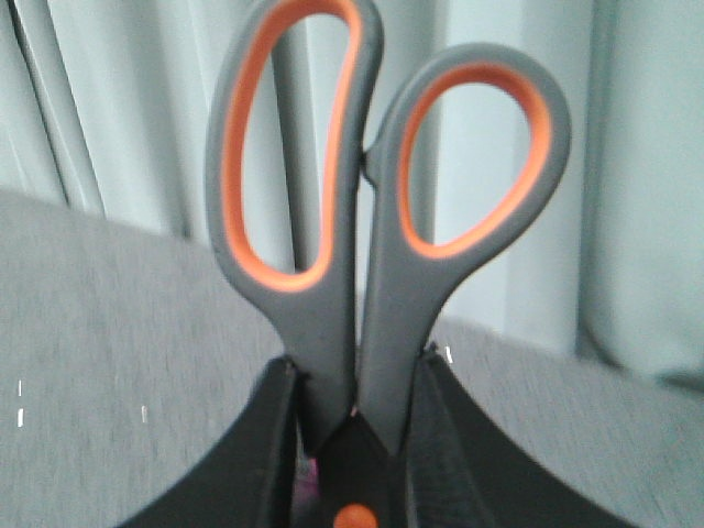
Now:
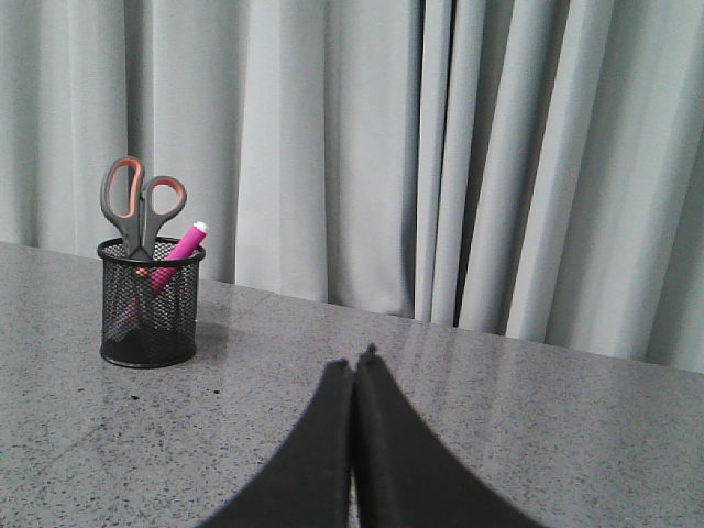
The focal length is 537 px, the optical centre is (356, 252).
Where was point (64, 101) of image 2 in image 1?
[194, 58]
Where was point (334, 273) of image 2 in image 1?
[585, 302]
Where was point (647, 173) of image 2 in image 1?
out of view
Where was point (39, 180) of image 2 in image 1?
[181, 160]
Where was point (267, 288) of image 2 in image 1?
[480, 322]
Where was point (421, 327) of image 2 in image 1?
out of view
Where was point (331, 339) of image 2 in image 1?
[609, 470]
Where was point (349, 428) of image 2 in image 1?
on the gripper
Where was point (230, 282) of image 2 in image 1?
hidden
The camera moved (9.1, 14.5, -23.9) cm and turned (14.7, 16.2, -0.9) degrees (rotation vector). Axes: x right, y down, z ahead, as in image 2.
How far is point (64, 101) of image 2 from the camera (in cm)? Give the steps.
In image 1: (194, 58)
Lens distortion: small
Corrected for the turn = (194, 58) rotated by (-14.7, -16.2, 0.9) degrees = (26, 185)
Parallax in y = 185 - 101 = 84 px
Pixels from centre = 185 - 252 = -67 px
Depth = (focal length * move down - pixels from centre * move ahead) / parallax = (537 * 14.5 - (-67) * (-23.9)) / 84 = (7786.5 - 1601.3) / 84 = 6185.2 / 84 = 73.6 cm
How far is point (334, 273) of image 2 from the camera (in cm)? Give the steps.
In image 1: (585, 302)
Lens distortion: small
Corrected for the turn = (585, 302) rotated by (-14.7, -16.2, 0.9) degrees = (426, 441)
Parallax in y = 441 - 273 = 168 px
Pixels from centre = 441 - 252 = 189 px
Depth = (focal length * move down - pixels from centre * move ahead) / parallax = (537 * 14.5 - 189 * (-23.9)) / 168 = (7786.5 - (-4517.1)) / 168 = 12303.6 / 168 = 73.2 cm
